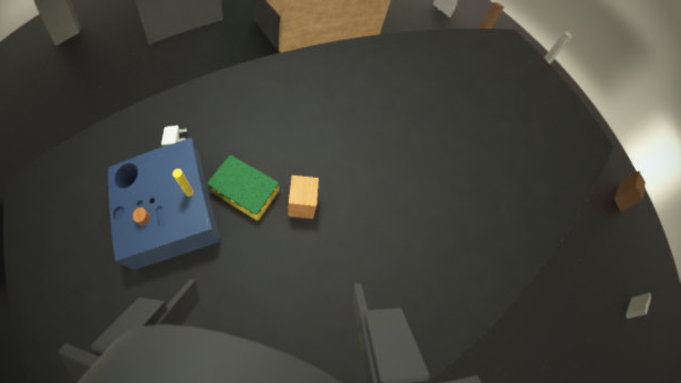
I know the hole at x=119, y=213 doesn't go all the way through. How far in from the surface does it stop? 7mm
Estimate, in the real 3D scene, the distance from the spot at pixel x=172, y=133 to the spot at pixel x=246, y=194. 204mm
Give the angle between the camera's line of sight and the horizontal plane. 62 deg
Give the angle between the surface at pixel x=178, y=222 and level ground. 0 deg
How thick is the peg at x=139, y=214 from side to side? 22mm
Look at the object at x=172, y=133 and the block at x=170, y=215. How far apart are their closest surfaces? 37mm
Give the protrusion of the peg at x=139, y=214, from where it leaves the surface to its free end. 15mm
